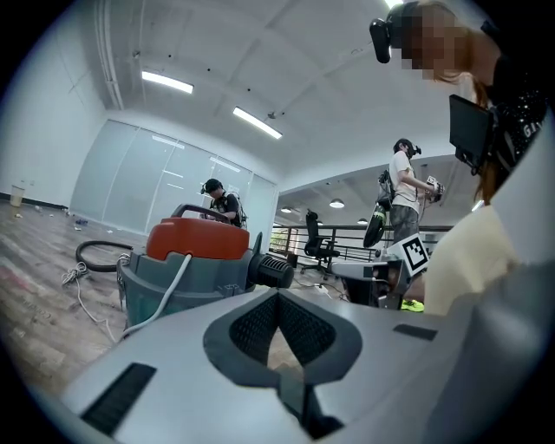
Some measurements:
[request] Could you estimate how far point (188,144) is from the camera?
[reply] 275.2 cm
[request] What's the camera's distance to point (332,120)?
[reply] 292.4 cm
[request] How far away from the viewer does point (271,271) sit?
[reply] 23.4 cm
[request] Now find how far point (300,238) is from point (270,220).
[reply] 131.4 cm
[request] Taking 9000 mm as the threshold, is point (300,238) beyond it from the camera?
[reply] No
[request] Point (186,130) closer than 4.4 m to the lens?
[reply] Yes
